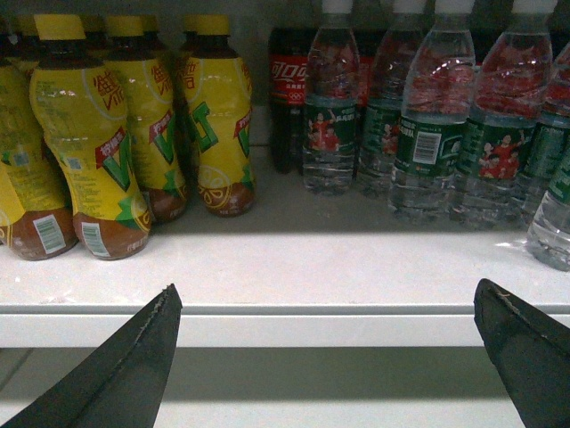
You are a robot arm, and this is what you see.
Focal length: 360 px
From this vantage point, how far off is the spot at pixel (89, 152)? In mm, please. No need to be exact. Answer in a sentence.
Along the camera's viewing axis, the spot at pixel (89, 152) is 282 millimetres out.
From this vantage point, how far off is the spot at pixel (222, 174)? In mm, please. No need to be exact. Answer in a sentence.
Along the camera's viewing axis, the spot at pixel (222, 174) is 381 millimetres out.
From this vantage point, how far off is the spot at pixel (288, 174)? In mm, please. No need to be exact. Answer in a sentence.
Along the camera's viewing axis, the spot at pixel (288, 174) is 527 millimetres out.
